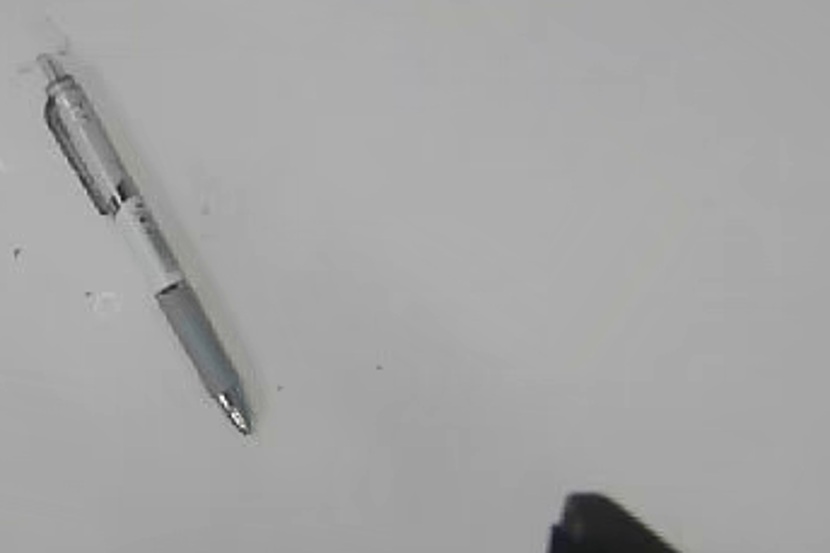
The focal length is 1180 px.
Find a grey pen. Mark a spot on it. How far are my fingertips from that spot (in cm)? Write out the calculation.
Where the fingertips would meet: pixel (231, 534), depth ≈ 12.1 cm
Grey pen: pixel (76, 124), depth ≈ 40.8 cm
Ahead = object depth - fingertip depth = 40.8 - 12.1 = 28.7 cm
Right of the fingertips ≈ -5.7 cm
Down from the fingertips ≈ -8.1 cm
Distance = √(ahead² + right² + down²) = √(28.7² + (-5.7)² + (-8.1)²) = 30.4 cm
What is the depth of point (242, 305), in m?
0.404
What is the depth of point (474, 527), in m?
0.389
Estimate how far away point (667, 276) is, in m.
0.391
